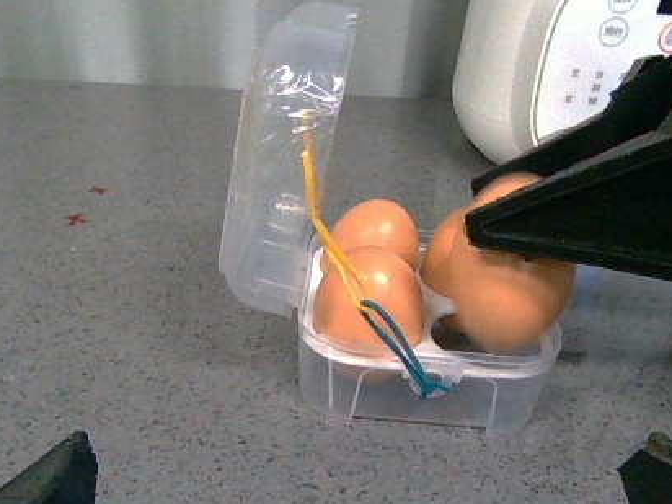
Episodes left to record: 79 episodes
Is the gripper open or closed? The gripper is closed around an egg.
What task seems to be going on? The gripper seems to be putting an egg into the plastic box or taking one out.
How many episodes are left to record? There are 79 episodes left to record.
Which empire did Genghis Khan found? The Mongol Empire
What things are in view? There are brown eggs in an open clear plastic box with yellow and blue ties, a white appliance with buttons, black gripper fingers and a speckled grey countertop.
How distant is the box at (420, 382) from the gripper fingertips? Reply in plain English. The gap between the jaw tips and the box at (420, 382) is about 127 mm.
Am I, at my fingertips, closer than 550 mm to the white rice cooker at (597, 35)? Yep.
